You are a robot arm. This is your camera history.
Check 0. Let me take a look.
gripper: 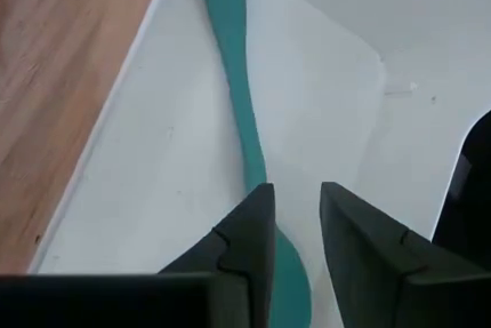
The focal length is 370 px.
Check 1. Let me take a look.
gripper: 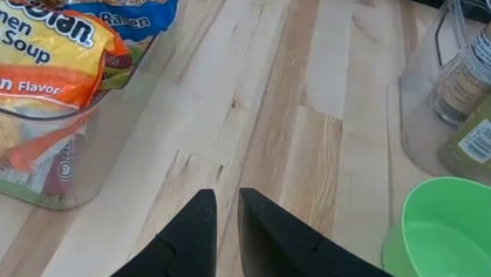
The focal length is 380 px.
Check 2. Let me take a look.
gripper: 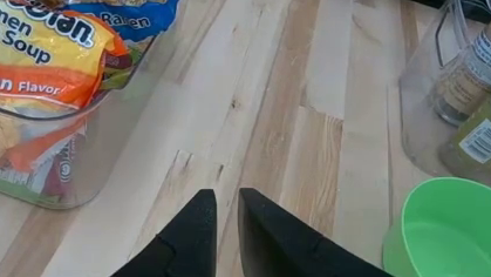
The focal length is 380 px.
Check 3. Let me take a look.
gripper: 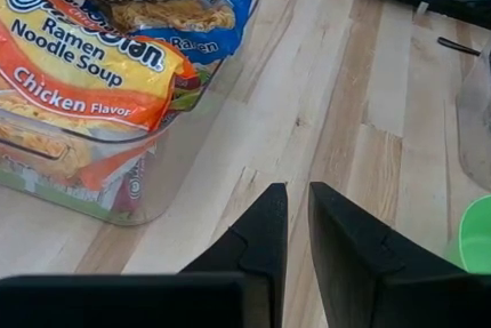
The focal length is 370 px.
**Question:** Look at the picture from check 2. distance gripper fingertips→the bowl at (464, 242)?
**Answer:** 27.9 cm

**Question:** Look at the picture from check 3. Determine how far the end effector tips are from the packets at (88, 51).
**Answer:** 17.2 cm

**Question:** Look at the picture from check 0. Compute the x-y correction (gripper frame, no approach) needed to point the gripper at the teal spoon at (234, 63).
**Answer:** left 2.6 cm and up 2.8 cm

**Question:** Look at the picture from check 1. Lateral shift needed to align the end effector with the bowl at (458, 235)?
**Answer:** right 19.6 cm

